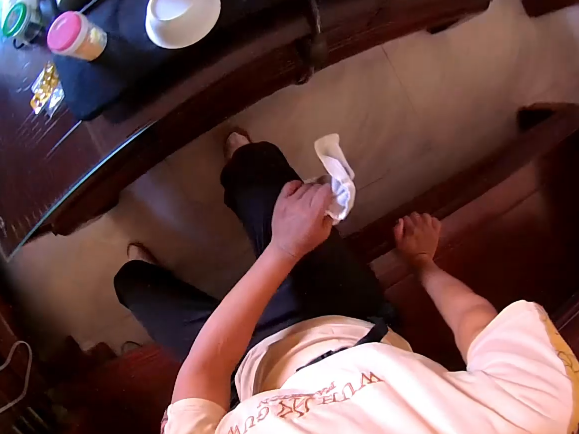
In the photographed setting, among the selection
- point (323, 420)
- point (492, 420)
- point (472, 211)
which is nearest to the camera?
point (492, 420)

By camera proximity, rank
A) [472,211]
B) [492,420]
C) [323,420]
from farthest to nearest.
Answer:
1. [472,211]
2. [323,420]
3. [492,420]

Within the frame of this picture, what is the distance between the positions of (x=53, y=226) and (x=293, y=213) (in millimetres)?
610

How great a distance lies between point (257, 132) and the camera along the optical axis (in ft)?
3.281

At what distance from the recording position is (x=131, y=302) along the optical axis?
57.7 centimetres

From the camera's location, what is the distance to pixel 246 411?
26.8 centimetres

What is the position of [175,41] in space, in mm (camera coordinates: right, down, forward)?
(-152, -228, 335)

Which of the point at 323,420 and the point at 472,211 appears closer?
the point at 323,420

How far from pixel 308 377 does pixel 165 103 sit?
0.410 m

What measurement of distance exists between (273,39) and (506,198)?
2.086 feet

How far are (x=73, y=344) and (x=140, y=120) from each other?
1.370m

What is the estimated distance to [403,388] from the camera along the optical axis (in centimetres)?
20.5

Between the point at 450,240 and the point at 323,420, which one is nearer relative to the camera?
the point at 323,420

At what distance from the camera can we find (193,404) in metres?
0.278

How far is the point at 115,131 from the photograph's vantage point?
0.396 meters

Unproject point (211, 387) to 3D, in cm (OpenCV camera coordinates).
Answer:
(-9.6, 20.0, 31.8)

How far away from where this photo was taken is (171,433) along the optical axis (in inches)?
9.41

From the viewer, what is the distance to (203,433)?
0.804ft

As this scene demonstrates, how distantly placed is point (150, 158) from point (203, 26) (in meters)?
0.394

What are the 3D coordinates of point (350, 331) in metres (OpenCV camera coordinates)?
(0.088, 0.169, 0.425)

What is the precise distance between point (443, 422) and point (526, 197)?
2.381ft

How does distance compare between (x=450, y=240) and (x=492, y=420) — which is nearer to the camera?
(x=492, y=420)

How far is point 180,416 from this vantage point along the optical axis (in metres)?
0.260
